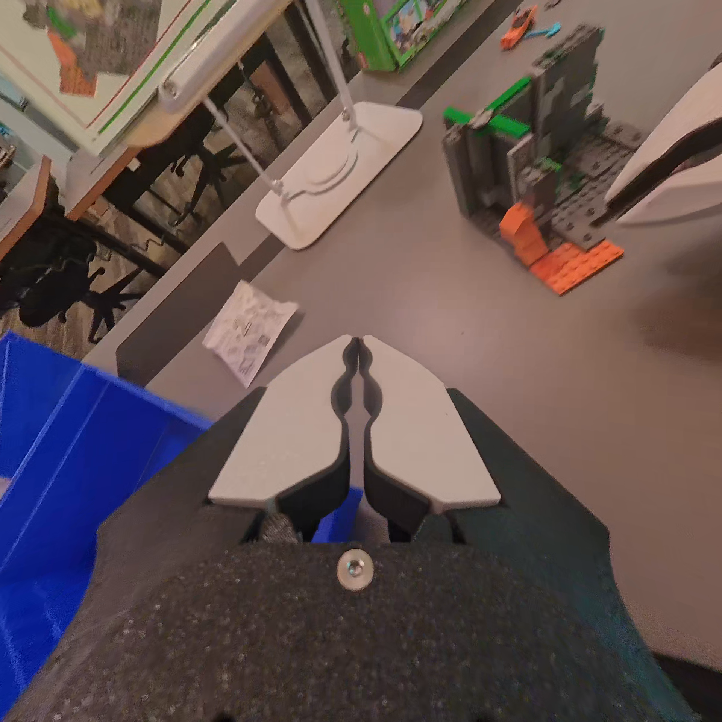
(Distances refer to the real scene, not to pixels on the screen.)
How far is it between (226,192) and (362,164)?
2.151 metres

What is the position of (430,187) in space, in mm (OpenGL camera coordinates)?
(73, 184, -320)

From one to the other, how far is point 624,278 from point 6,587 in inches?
22.04

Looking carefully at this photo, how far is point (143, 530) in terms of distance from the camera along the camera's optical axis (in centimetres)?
5.7

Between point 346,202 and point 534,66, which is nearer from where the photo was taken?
point 534,66

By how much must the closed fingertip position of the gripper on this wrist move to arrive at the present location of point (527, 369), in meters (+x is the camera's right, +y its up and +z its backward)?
(0.118, -0.015, -0.070)

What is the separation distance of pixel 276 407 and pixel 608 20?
1.577 feet

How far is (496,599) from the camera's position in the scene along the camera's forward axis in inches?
1.81

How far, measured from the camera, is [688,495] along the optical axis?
15.6 centimetres

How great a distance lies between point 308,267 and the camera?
0.361m

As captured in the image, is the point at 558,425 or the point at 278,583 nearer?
the point at 278,583

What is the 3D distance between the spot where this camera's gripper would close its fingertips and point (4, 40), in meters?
0.370

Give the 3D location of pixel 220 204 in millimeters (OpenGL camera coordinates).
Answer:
(-969, 1081, -2096)

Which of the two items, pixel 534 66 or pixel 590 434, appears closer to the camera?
pixel 590 434

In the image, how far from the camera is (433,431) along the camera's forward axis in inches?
3.16

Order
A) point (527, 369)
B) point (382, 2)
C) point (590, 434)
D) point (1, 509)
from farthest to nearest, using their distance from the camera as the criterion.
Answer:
point (382, 2), point (1, 509), point (527, 369), point (590, 434)

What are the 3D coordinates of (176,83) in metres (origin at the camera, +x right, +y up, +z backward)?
(-0.159, 0.239, -0.261)

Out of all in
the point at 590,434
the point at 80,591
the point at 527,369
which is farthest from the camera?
the point at 80,591

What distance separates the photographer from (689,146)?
0.135m

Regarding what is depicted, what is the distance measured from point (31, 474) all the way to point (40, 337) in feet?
12.158

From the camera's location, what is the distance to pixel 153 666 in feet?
0.128

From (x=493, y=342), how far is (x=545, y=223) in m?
0.098

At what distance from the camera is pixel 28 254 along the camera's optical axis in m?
1.249

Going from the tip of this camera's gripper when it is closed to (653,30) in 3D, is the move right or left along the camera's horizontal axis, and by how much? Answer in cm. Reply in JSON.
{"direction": "right", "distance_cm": 26.0}

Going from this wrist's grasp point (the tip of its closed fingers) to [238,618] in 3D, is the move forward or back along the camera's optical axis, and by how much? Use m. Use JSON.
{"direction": "back", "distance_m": 0.100}

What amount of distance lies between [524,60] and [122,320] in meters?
0.677

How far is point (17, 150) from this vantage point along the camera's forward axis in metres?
2.822
